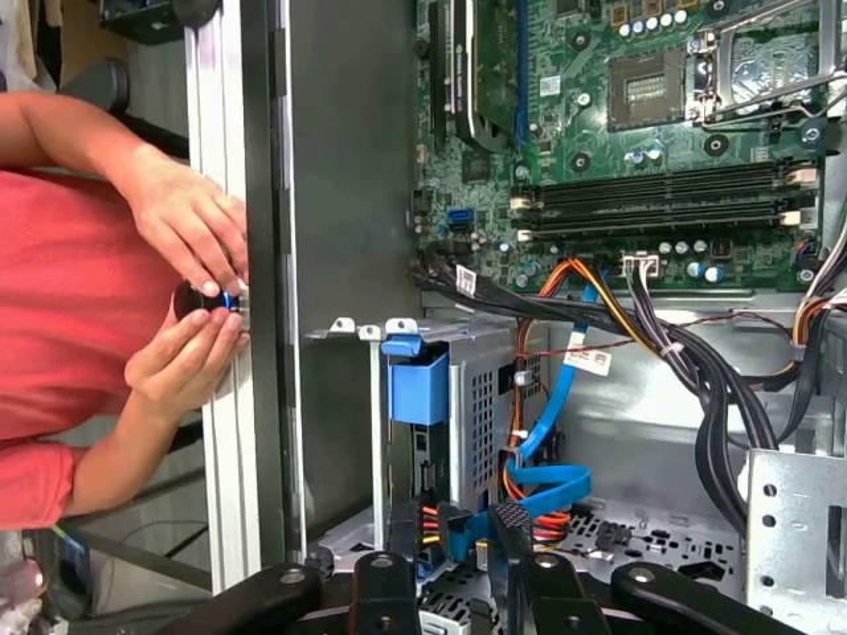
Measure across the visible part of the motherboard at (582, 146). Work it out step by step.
Physical size ≈ 24.3 cm
Edges: (417, 146), (823, 146)
Size in pixels = 823 − 417 = 406 px
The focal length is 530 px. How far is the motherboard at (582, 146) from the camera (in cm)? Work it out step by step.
Distance from the camera = focal length × physical size / size in pixels = 530 × 24.3 / 406 = 31.7 cm
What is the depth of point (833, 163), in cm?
27.1
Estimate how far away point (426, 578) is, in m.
0.245
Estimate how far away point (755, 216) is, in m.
0.280
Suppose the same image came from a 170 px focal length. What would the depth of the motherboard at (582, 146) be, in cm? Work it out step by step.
Distance from the camera = focal length × physical size / size in pixels = 170 × 24.3 / 406 = 10.2 cm
